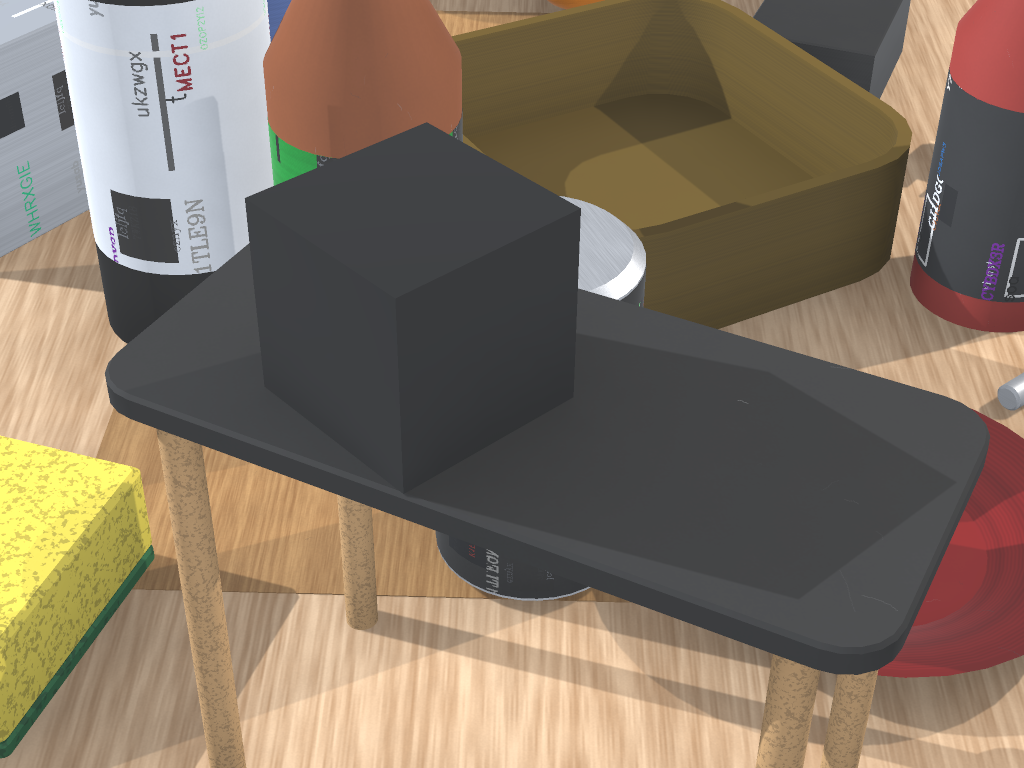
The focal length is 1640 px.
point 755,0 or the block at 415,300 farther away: point 755,0
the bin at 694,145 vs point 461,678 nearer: point 461,678
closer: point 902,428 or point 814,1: point 902,428
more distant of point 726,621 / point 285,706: point 285,706
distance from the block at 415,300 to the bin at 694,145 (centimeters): 47.1
